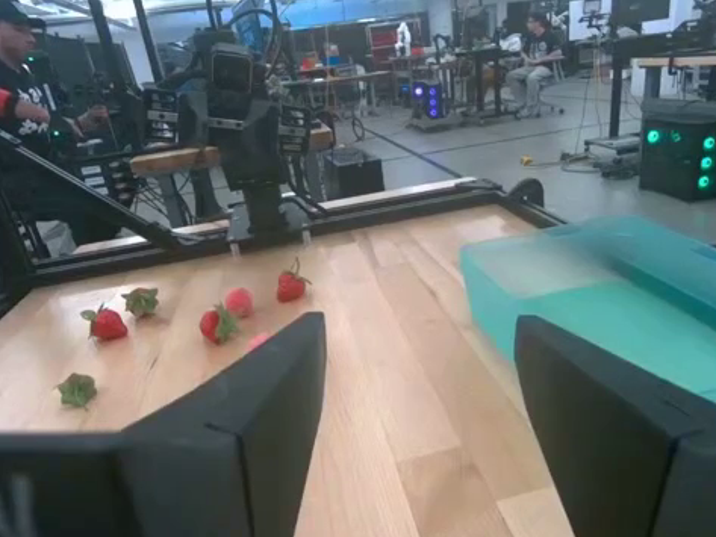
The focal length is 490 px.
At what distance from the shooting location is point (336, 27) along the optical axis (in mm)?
4493

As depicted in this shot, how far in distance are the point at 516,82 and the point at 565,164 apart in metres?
1.174

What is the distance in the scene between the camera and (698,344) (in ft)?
1.242

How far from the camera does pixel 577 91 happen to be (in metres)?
5.075

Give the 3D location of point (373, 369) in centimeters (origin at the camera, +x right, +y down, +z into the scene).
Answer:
(1.3, 8.6, 41.8)

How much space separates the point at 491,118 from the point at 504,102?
8.65 inches

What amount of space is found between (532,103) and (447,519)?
17.892 feet

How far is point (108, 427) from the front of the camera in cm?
39.5

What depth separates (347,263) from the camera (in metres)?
0.645

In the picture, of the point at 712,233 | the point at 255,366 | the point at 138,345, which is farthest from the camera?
the point at 712,233

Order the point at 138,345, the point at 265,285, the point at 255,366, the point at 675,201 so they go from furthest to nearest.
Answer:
the point at 675,201, the point at 265,285, the point at 138,345, the point at 255,366

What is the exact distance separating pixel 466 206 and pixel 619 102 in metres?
3.985

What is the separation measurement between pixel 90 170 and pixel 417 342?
2.012 meters

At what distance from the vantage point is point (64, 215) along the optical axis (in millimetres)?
709

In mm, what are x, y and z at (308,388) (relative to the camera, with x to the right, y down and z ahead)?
(-10, 23, 95)

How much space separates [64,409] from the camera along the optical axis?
42.7 centimetres

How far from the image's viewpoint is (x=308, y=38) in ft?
14.681

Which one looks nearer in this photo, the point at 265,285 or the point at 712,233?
the point at 265,285

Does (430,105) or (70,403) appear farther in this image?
(430,105)

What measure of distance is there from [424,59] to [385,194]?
171.86 inches

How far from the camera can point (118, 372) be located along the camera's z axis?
18.49 inches

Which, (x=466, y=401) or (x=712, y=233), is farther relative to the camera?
(x=712, y=233)

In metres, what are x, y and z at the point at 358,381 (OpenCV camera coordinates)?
(0.000, 0.093, 0.405)
